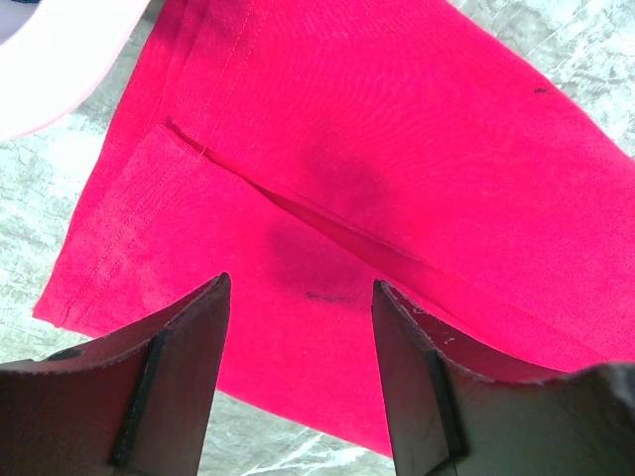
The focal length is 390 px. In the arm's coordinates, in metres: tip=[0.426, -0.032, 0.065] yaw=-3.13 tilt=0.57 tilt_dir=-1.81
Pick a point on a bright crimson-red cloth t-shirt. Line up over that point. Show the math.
Bright crimson-red cloth t-shirt: pixel (310, 149)
Where the gripper would land: (290, 245)
Offset right in the picture ≈ 0.011 m
Offset up in the picture ≈ 0.047 m
Picture right, in the arm's axes = (cos(yaw), sin(yaw)) = (cos(-3.13), sin(-3.13)) = (-1.000, -0.012)
Picture up, in the arm's axes = (-sin(yaw), cos(yaw)) = (0.012, -1.000)
Move = offset right * picture right + offset up * picture up = 0.011 * (-1.000, -0.012) + 0.047 * (0.012, -1.000) = (-0.010, -0.047) m
New position = tip + move = (0.426, -0.032) + (-0.010, -0.047) = (0.416, -0.079) m
Distance to move = sqrt((-0.010)^2 + (-0.047)^2) = 0.048 m
Lined up before the move (within 0.02 m)? 0.048 >= 0.02, so no
